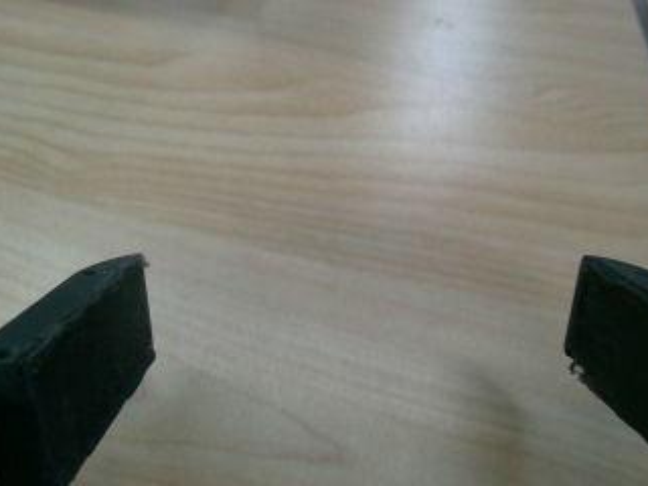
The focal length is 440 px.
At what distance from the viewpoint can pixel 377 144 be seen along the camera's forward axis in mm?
158

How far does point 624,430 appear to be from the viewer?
0.106 m

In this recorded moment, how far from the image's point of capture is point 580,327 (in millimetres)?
86

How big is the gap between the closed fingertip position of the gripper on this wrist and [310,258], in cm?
2.1

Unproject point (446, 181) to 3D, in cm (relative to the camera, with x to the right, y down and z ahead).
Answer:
(4.1, -2.1, 14.9)

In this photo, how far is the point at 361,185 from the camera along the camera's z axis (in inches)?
5.79

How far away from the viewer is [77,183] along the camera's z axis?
142 millimetres

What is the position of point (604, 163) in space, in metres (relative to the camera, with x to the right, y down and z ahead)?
(0.100, -0.029, 0.157)

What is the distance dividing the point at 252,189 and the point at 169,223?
2.8 cm

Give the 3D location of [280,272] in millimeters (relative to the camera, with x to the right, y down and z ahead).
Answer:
(-13, 8, 127)

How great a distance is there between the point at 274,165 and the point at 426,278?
0.209 ft

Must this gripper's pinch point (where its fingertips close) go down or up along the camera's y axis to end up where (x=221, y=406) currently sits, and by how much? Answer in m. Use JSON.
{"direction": "down", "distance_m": 0.033}

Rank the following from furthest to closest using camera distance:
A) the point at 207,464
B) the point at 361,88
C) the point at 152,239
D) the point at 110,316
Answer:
1. the point at 361,88
2. the point at 152,239
3. the point at 207,464
4. the point at 110,316

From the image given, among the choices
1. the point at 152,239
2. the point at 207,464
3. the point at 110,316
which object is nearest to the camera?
the point at 110,316

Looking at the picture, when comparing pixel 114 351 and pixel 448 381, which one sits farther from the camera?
pixel 448 381

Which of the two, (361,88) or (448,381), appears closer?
(448,381)

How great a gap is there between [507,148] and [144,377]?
0.140 metres

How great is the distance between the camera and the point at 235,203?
140 millimetres

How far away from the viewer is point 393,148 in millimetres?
157

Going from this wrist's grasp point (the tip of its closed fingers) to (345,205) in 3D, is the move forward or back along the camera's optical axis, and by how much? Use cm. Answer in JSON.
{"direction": "forward", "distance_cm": 2.9}

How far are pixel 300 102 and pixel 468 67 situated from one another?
0.075 meters

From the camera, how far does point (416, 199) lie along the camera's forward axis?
14.4cm

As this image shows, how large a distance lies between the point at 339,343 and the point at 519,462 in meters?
0.050

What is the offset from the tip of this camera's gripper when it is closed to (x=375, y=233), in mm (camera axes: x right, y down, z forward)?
(8, -9, 23)

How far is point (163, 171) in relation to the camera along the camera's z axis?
14.7 cm

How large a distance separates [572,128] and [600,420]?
109mm

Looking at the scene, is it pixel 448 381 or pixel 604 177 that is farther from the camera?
pixel 604 177
